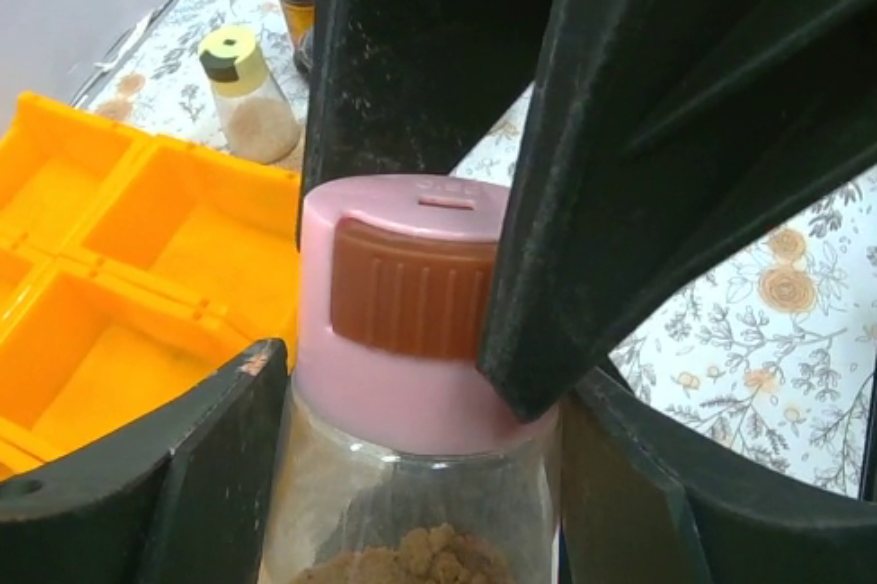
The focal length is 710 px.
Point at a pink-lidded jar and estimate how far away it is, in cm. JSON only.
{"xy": [408, 574], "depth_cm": 11.3}
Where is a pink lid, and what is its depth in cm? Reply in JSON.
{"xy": [396, 248], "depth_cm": 10.0}
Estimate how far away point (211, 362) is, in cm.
51.1
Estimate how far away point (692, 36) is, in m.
0.084
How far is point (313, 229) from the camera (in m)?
0.110
